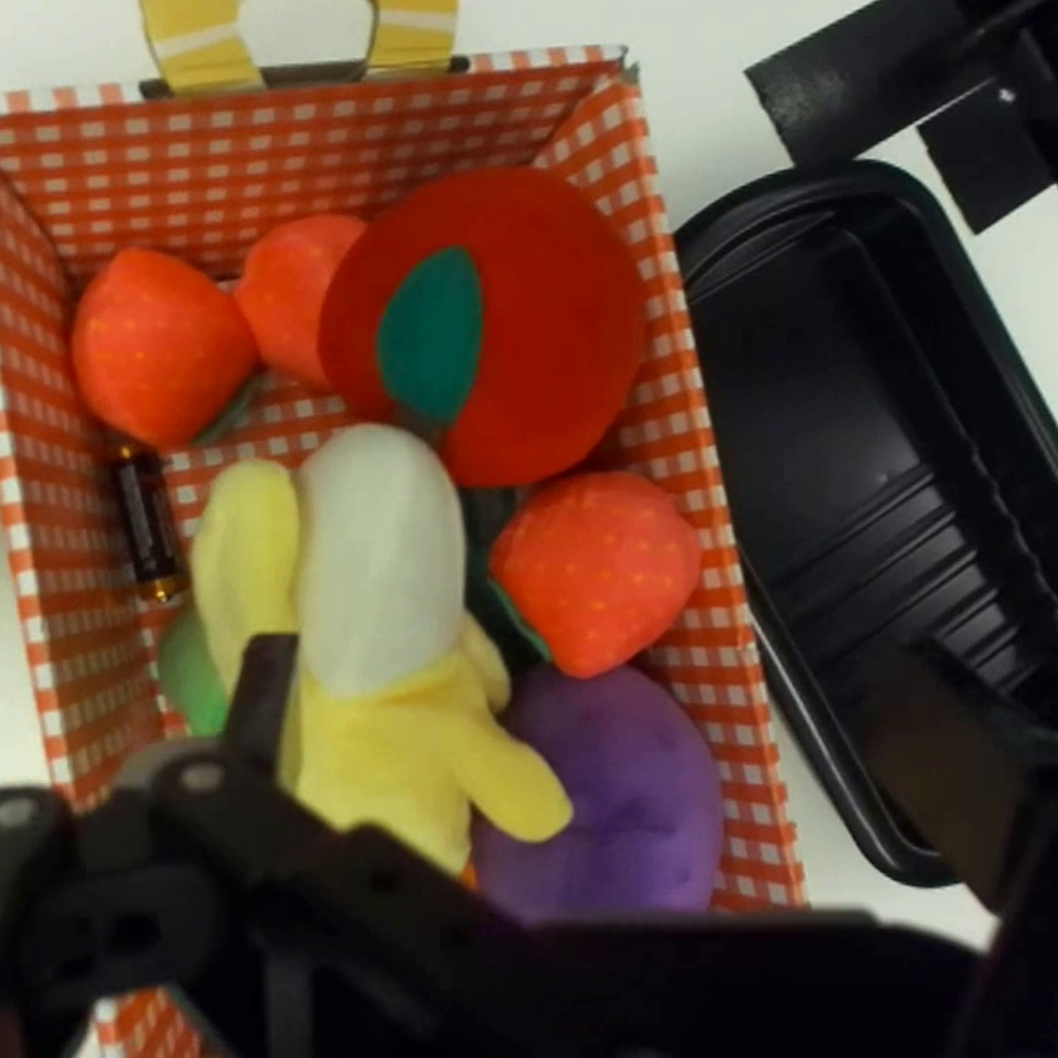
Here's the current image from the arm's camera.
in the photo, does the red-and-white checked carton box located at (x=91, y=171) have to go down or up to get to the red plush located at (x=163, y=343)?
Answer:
down
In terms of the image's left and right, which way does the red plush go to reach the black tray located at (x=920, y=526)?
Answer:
right
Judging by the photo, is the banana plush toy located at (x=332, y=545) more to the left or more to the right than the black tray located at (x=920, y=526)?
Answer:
left
